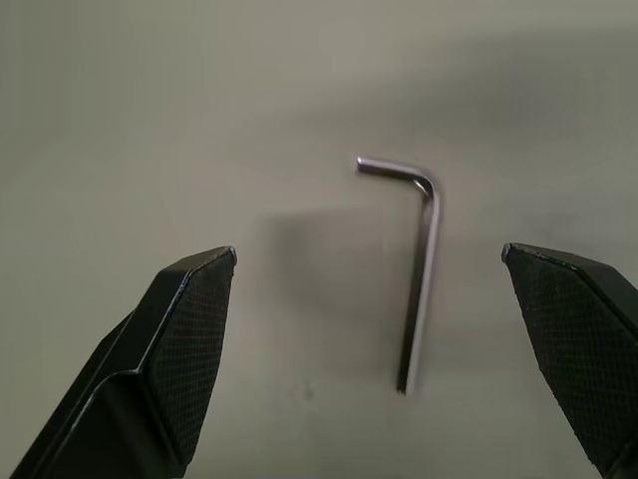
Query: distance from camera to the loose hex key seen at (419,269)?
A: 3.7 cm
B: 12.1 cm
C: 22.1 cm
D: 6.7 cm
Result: B
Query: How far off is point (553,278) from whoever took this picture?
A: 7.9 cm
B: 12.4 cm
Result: A
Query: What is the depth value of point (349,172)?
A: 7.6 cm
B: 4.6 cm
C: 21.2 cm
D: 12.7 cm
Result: D
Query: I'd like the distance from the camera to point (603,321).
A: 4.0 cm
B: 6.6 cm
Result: B
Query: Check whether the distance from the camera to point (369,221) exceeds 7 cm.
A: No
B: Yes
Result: B
